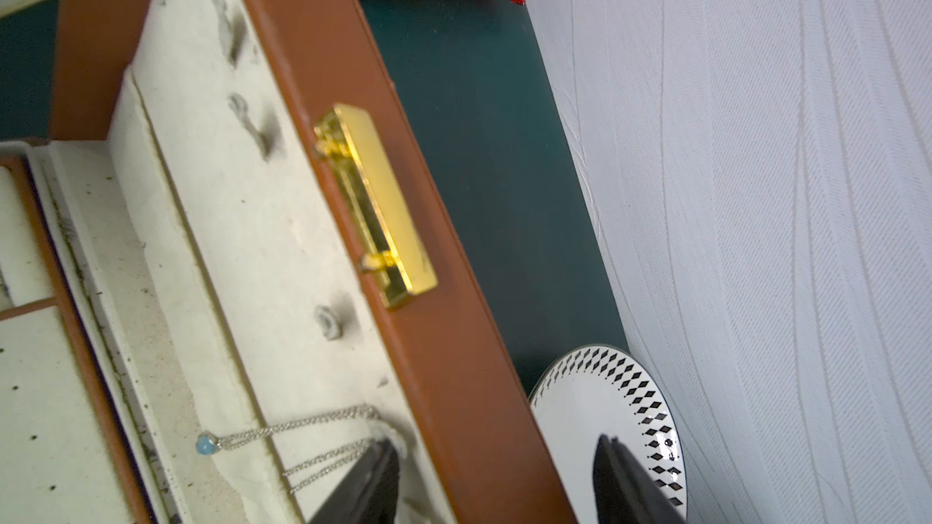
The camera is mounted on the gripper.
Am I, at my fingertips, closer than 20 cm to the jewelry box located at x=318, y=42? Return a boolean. true
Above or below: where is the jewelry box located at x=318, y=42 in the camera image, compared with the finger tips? above
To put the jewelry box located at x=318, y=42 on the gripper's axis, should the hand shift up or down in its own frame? up
